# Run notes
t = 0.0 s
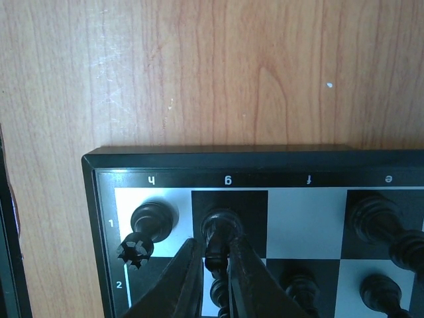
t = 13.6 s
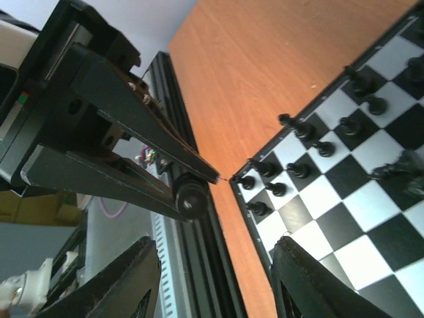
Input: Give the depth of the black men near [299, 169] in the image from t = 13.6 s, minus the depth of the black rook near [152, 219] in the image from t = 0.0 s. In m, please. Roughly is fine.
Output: 0.16 m.
